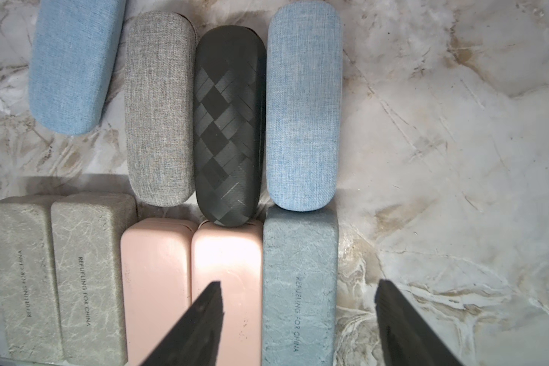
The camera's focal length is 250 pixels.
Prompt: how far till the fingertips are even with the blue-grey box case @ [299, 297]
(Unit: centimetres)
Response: Around 8.1 centimetres forward.

